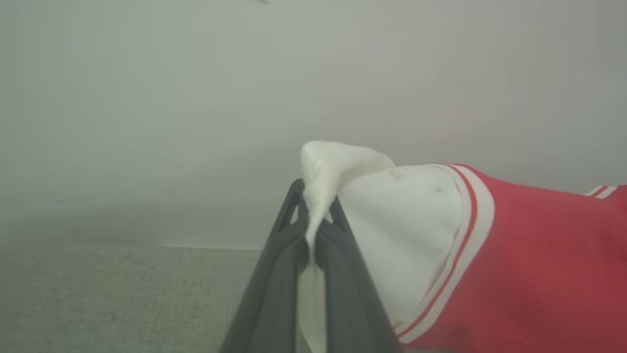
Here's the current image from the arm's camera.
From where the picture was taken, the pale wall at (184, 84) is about 10.6 inches away.
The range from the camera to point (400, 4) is 8.9 inches.
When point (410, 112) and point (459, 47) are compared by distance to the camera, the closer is point (459, 47).
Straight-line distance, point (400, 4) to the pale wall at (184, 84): 8.2 inches.
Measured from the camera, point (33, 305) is 7.0 inches away.
